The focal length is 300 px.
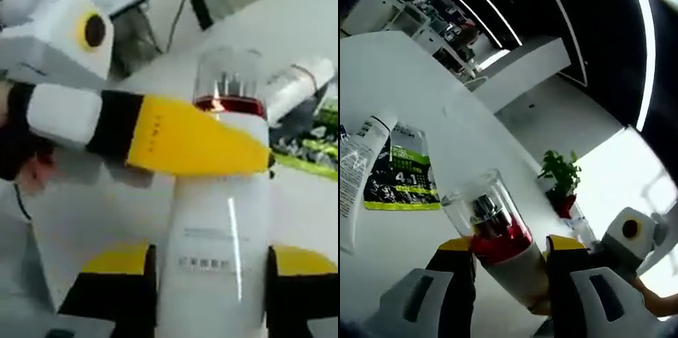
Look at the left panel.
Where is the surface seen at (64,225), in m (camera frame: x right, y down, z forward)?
(-0.119, 0.067, 0.322)

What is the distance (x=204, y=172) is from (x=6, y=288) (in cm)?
30.2

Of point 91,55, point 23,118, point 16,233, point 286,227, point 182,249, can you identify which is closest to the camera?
point 182,249

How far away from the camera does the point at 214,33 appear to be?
0.508m

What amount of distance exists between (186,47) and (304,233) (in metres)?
0.412

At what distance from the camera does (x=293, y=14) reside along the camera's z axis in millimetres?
447

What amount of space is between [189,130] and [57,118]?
0.053 meters

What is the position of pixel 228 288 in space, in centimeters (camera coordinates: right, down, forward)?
(1.8, 4.0, 9.3)

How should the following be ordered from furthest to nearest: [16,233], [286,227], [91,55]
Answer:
[16,233] > [286,227] > [91,55]

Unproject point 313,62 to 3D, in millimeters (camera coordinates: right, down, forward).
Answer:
(159, -115, 288)

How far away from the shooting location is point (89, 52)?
0.581 ft

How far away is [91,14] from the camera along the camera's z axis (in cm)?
17.0

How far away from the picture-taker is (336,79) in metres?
0.293

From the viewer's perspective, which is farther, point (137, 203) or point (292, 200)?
point (137, 203)

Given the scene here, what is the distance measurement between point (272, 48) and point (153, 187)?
272mm

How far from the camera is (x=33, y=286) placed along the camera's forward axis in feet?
0.923

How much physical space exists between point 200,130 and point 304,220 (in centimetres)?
15.7

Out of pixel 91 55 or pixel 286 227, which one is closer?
pixel 91 55

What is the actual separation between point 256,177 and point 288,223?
134mm

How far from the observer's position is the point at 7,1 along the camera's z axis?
154 millimetres

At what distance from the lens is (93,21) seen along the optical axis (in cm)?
17.2

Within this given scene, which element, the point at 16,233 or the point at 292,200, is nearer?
the point at 292,200

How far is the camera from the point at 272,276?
3.62 inches
